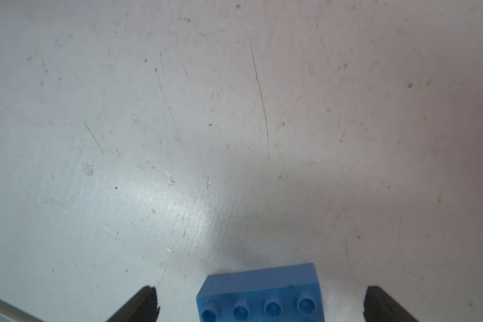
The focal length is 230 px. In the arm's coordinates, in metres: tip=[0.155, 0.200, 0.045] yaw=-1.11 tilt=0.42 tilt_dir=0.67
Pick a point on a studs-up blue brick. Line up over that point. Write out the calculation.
Studs-up blue brick: at (260, 310)
Where the gripper would land: (268, 257)
Offset right in the image: about -0.003 m
Offset up in the image: about -0.017 m
Image right, in the arm's axes = (cos(yaw), sin(yaw)) = (cos(-1.11), sin(-1.11)) = (0.445, -0.896)
Image up, in the arm's axes = (-sin(yaw), cos(yaw)) = (0.896, 0.445)
Move = offset right * image right + offset up * image up = -0.003 * (0.445, -0.896) + (-0.017) * (0.896, 0.445) = (-0.017, -0.005) m
Goal = tip + move = (0.155, 0.200) + (-0.017, -0.005) = (0.138, 0.195) m
Distance to move = sqrt((-0.017)^2 + (-0.005)^2) = 0.018 m
Lined up before moving (within 0.02 m)? 0.018 < 0.02, so yes
